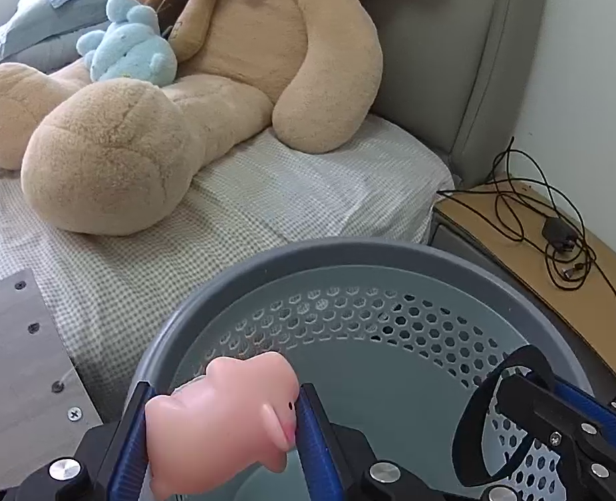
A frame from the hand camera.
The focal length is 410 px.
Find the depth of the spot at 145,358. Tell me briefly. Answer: Approximately 18.6 cm.
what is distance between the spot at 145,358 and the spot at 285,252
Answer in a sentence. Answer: It's about 11.0 cm.
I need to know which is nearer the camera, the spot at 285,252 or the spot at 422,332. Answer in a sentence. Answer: The spot at 285,252 is nearer.
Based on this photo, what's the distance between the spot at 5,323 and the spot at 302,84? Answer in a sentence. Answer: I'd say 59.4 cm.
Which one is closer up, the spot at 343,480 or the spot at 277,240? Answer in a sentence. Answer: It's the spot at 343,480.
